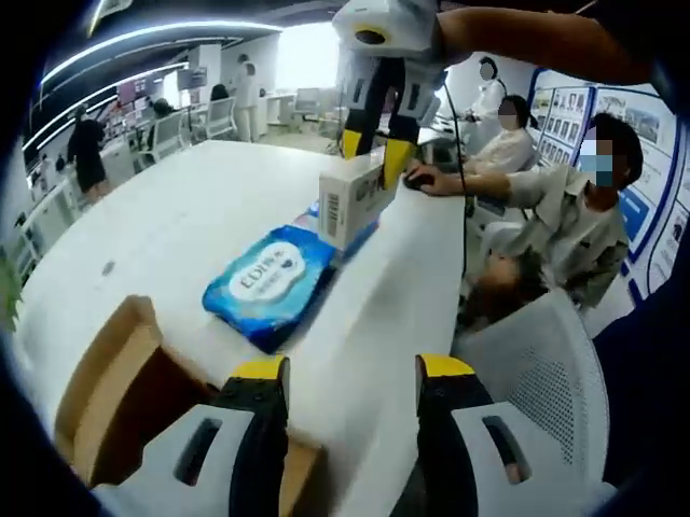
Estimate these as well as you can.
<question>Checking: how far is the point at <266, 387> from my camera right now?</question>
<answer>73 mm</answer>
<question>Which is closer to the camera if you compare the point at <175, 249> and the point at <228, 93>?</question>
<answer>the point at <175, 249></answer>
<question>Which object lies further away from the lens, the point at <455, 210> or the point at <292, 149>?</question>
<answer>the point at <292, 149></answer>
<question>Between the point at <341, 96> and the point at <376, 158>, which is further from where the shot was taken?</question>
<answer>the point at <341, 96></answer>
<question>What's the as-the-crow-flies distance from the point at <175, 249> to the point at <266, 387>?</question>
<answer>392 mm</answer>
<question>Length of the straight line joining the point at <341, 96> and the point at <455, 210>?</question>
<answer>4193 mm</answer>
